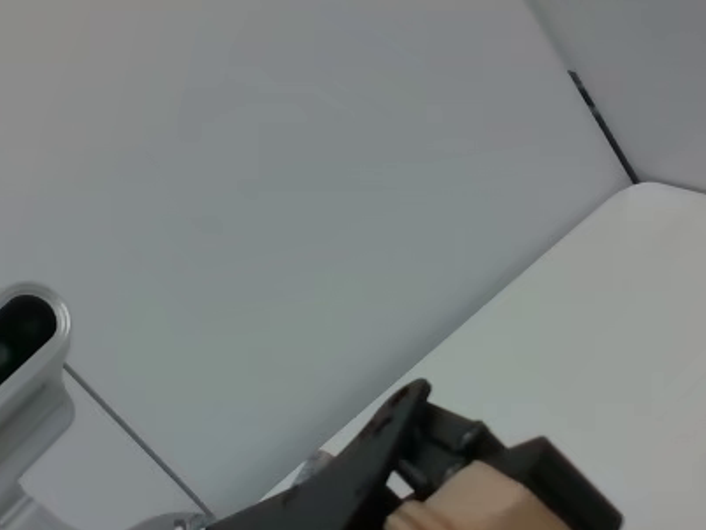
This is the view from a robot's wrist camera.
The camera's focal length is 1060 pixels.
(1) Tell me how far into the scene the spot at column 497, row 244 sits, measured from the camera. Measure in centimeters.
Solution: approximately 85.1 cm
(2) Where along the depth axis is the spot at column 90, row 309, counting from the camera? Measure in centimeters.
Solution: approximately 73.7 cm
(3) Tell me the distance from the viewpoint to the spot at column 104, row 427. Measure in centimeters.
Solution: approximately 75.9 cm
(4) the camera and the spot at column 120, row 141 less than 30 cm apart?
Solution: no
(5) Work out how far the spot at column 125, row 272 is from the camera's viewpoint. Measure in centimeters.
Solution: approximately 74.0 cm
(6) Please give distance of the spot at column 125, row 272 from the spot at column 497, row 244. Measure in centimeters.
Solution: approximately 29.6 cm
